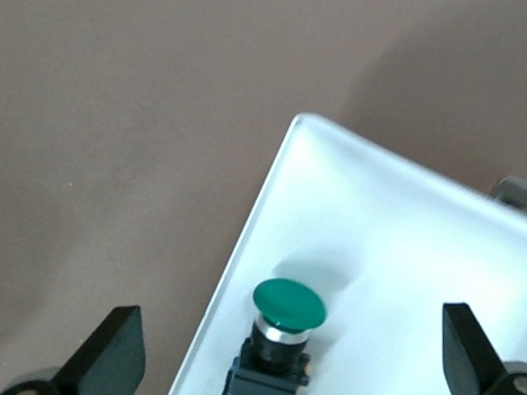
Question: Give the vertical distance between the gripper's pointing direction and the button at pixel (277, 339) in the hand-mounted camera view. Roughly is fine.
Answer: The up/down offset of the button at pixel (277, 339) from the tool axis, in the gripper's own frame, is 51 mm down.

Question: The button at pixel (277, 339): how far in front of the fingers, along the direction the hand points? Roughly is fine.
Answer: The forward offset of the button at pixel (277, 339) from the gripper's fingertips along the approach axis is 77 mm.

